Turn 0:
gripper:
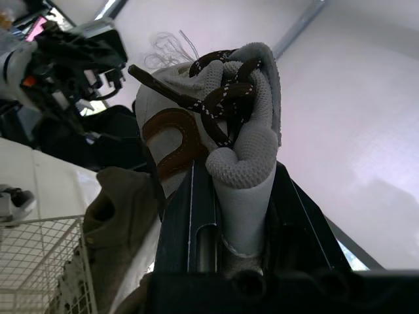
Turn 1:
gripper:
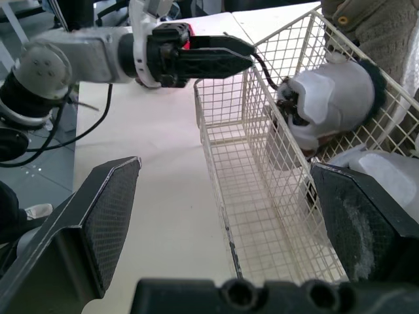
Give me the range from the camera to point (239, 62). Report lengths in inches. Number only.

9.0

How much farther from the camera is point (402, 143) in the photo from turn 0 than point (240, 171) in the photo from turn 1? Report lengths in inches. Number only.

17.7

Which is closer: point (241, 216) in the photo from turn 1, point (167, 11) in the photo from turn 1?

point (167, 11) in the photo from turn 1

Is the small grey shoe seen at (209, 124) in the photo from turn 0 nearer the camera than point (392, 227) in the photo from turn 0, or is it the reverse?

small grey shoe seen at (209, 124) in the photo from turn 0

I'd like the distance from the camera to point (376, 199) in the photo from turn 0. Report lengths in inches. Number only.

32.1

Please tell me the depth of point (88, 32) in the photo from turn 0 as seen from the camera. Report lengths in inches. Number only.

10.0

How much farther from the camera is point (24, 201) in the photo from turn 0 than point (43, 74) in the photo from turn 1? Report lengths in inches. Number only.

9.0

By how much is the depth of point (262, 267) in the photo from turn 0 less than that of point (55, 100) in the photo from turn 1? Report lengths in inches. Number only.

8.3

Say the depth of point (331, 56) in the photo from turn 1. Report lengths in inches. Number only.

9.9

